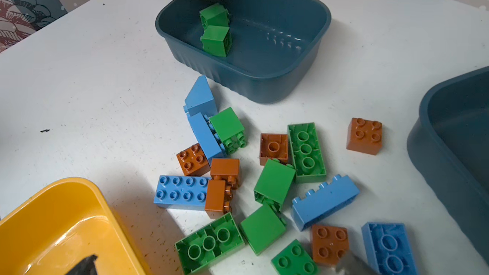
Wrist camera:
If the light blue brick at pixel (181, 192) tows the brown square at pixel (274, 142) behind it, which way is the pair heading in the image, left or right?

Left

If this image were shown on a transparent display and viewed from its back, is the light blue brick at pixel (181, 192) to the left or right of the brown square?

Right

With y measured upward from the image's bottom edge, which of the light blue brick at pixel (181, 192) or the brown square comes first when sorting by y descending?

The brown square

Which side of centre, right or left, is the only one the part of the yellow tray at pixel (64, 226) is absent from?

Right

